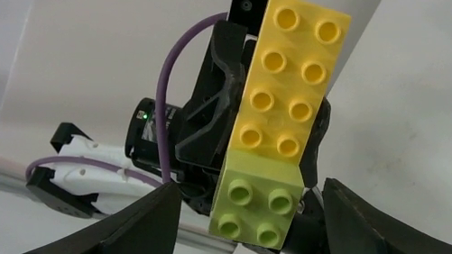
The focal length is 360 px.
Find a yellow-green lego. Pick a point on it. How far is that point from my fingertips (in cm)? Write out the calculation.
Where the fingertips would meet: pixel (251, 187), depth: about 14.9 cm
Yellow-green lego: pixel (259, 188), depth: about 13.2 cm
Forward = object depth - fingertip depth = 13.2 - 14.9 = -1.7 cm
Right of the fingertips: about 0.3 cm
Down from the fingertips: about -0.2 cm
Total distance = sqrt(forward^2 + right^2 + down^2) = sqrt((-1.7)^2 + 0.3^2 + (-0.2)^2) = 1.7 cm
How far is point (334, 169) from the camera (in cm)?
57.7
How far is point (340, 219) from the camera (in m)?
0.118
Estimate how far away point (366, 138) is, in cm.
52.8
